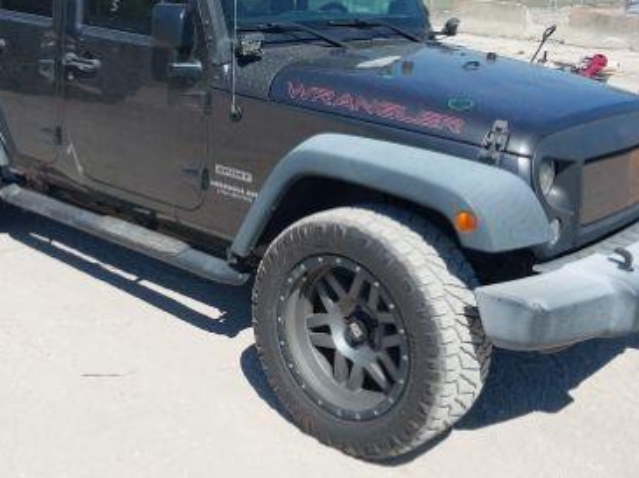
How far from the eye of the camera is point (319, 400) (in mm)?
3653

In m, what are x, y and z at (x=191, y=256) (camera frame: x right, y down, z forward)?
(-0.58, 0.08, 4.21)

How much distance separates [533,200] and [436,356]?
24.8 inches

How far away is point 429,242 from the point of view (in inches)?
135

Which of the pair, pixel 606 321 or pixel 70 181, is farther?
pixel 70 181

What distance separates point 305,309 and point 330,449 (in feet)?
1.77

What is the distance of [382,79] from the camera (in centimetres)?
373

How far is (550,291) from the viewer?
3.22 meters

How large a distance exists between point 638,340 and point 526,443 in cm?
127

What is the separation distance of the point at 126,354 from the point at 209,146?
1041 mm

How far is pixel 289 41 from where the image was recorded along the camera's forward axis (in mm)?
4138

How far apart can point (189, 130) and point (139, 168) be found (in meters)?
0.43

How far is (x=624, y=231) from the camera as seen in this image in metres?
3.93

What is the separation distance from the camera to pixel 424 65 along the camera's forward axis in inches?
159

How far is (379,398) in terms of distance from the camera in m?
3.58

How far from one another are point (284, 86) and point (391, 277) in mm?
982

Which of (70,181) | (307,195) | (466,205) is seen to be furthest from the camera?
(70,181)

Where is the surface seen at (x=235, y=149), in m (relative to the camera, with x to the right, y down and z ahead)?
(-0.36, -0.38, 3.97)

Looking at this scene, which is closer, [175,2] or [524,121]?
[524,121]

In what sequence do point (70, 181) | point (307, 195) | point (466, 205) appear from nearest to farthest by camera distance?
1. point (466, 205)
2. point (307, 195)
3. point (70, 181)

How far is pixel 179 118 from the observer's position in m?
4.12

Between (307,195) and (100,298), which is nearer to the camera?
(307,195)

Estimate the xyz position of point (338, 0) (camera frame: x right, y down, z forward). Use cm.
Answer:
(10, -116, 452)
